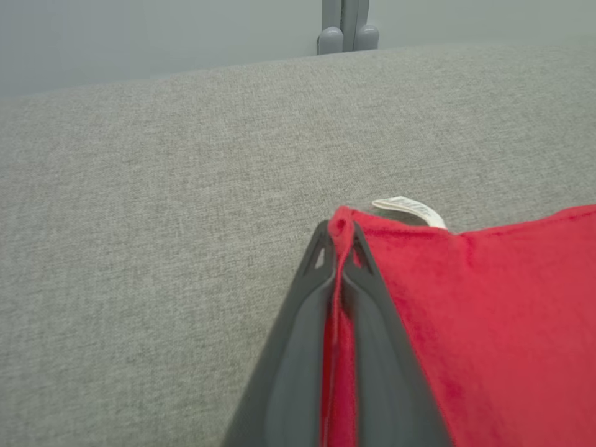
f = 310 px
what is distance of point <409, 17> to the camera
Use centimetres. 47 cm.
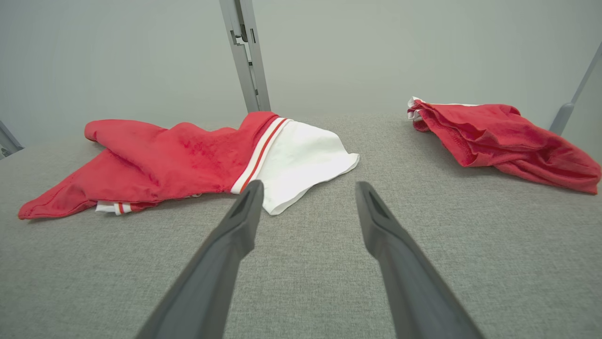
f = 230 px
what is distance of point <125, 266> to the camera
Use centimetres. 20 cm.
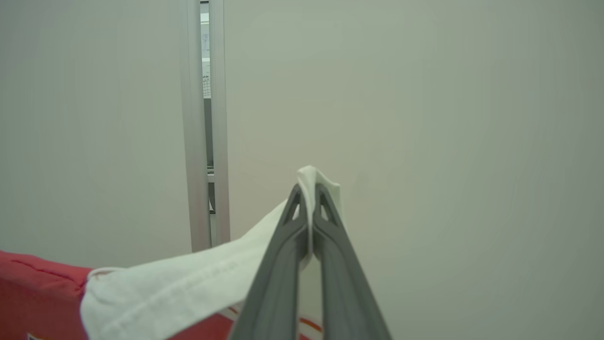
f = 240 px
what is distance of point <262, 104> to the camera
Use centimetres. 49 cm.
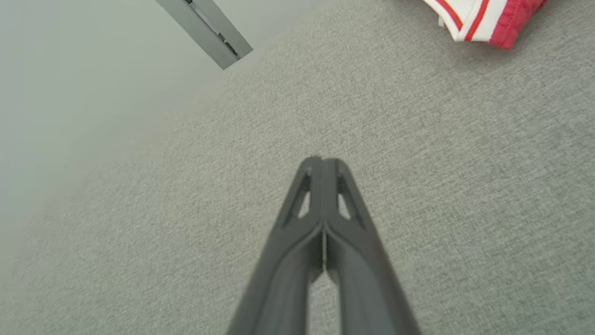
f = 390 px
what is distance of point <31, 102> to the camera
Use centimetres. 78 cm.
